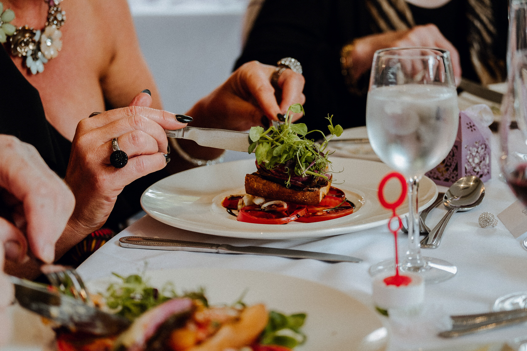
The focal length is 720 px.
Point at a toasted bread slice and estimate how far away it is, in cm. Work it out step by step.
Location: (283, 191)
Edges: (245, 184), (325, 195)
Size in pixels = sqrt((325 - 245)^2 + (195 - 184)^2) = 81 px
Actual size ≈ 8.1 cm
Depth = focal length * actual size / size in pixels = 720 * 8.1 / 81 = 72.0 cm
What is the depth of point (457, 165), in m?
0.761
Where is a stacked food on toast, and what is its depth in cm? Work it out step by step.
Location: (290, 177)
Edges: (272, 223), (302, 108)
Size in pixels = sqrt((302 - 272)^2 + (223 - 108)^2) = 119 px
Actual size ≈ 11.9 cm
Depth = focal length * actual size / size in pixels = 720 * 11.9 / 119 = 72.0 cm
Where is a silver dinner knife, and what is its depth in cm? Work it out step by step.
Location: (229, 249)
Edges: (119, 240), (359, 259)
Size in pixels = sqrt((359 - 119)^2 + (259 - 240)^2) = 241 px
Actual size ≈ 20.7 cm
Depth = focal length * actual size / size in pixels = 720 * 20.7 / 241 = 61.8 cm
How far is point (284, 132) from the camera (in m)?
0.711
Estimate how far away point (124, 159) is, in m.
0.681
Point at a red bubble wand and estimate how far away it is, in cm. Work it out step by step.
Location: (393, 207)
Edges: (391, 173), (398, 286)
Size in pixels = sqrt((398 - 391)^2 + (286 - 173)^2) = 113 px
Actual size ≈ 8.0 cm
Depth = focal length * actual size / size in pixels = 720 * 8.0 / 113 = 51.0 cm
